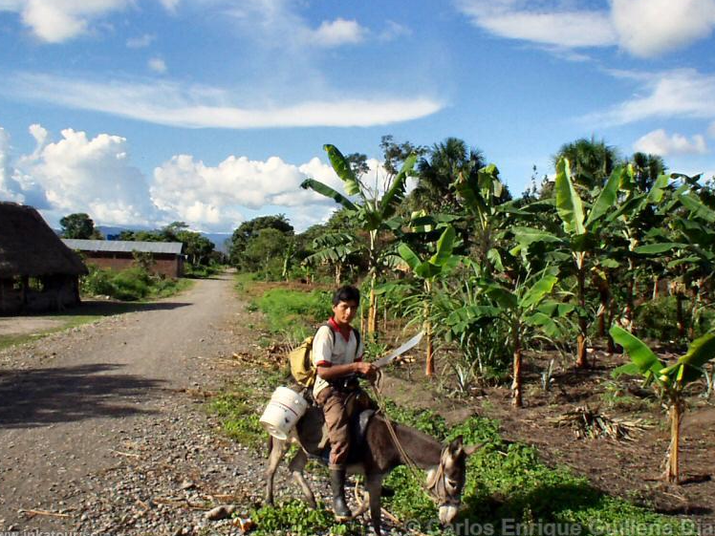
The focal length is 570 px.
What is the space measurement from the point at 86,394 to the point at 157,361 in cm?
257

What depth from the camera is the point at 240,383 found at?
9.14 meters

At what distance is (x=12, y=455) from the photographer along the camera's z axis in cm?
558

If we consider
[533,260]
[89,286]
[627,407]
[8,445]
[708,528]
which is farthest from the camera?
[89,286]

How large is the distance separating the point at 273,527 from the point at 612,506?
103 inches

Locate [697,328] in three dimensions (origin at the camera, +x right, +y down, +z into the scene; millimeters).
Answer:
(6568, 1164, 11041)

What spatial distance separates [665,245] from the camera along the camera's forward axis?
8388mm

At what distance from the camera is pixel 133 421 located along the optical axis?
685cm

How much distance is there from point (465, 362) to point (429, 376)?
0.69 m

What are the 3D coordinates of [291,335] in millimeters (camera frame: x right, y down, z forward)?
(-1450, 1481, 12439)

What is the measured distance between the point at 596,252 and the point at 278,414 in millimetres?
7559

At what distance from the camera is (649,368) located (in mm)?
4872

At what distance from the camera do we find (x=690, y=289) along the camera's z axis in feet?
42.1

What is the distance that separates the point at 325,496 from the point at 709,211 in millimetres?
7010

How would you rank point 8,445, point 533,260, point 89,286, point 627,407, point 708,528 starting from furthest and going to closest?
point 89,286 > point 533,260 > point 627,407 > point 8,445 > point 708,528

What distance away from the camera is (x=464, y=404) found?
7.42 meters

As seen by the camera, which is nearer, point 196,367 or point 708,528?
point 708,528

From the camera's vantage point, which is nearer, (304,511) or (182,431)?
(304,511)

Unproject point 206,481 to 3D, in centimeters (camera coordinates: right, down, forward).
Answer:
(-138, 195, 522)

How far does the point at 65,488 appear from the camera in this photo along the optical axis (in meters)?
4.87

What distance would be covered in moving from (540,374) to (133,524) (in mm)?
6231

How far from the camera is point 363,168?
34915 millimetres

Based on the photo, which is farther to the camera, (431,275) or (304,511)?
(431,275)
